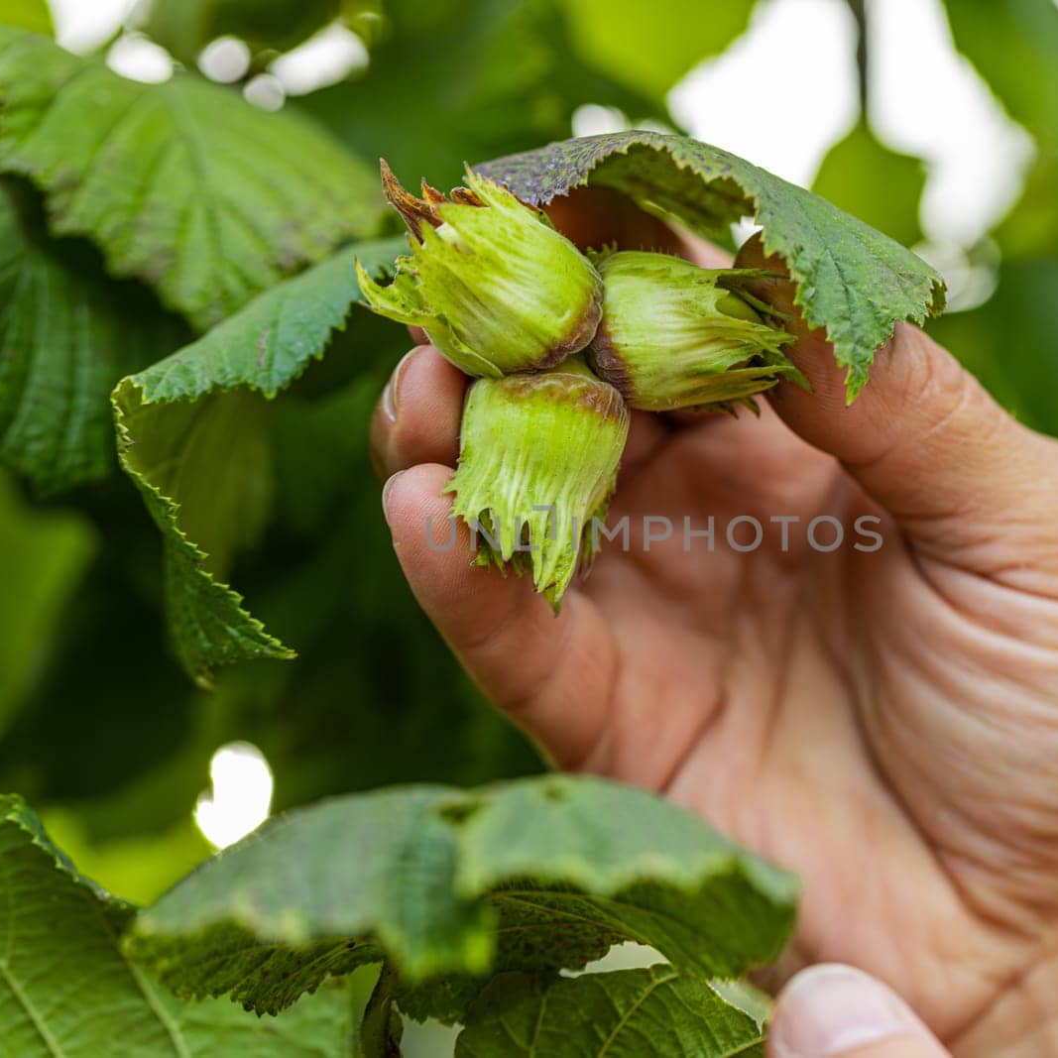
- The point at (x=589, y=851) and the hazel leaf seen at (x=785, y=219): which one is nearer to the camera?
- The point at (x=589, y=851)
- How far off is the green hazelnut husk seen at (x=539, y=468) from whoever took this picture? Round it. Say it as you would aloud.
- Twenty-seven centimetres
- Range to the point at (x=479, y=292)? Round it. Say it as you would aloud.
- Twenty-seven centimetres
